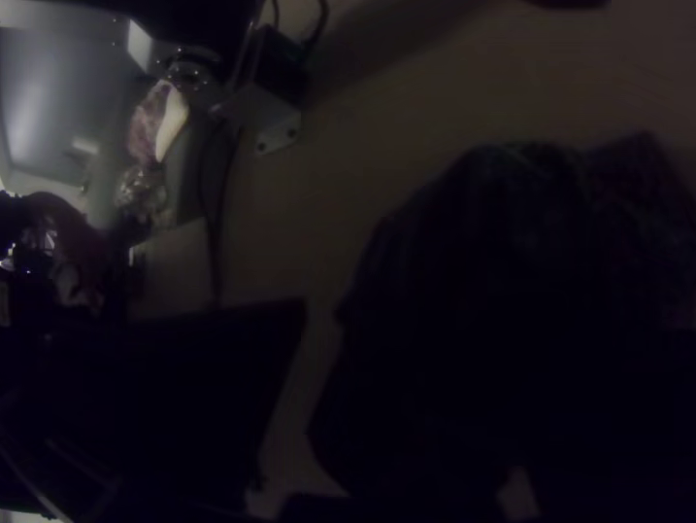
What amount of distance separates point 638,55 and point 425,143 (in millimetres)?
141

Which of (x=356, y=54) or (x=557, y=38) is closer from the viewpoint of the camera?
(x=557, y=38)

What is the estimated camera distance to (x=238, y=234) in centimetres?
28.9

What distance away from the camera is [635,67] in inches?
4.03

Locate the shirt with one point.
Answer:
(548, 232)

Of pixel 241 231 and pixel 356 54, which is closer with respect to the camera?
pixel 356 54

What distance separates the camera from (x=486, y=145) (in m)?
0.158

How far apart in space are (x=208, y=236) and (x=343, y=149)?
178 mm

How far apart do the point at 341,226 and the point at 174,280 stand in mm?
281

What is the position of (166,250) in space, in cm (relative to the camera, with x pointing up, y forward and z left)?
(0.8, 41.5, 25.3)

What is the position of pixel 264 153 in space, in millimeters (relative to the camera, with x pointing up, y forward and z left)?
(92, 274, 75)

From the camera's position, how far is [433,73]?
0.592 feet

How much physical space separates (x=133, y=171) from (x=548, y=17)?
1967 millimetres

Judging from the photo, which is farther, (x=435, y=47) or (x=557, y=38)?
(x=435, y=47)

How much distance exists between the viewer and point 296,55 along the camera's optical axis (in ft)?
0.789

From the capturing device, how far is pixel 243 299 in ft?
0.903

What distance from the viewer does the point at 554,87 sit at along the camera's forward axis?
13.4cm

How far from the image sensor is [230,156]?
12.28 inches
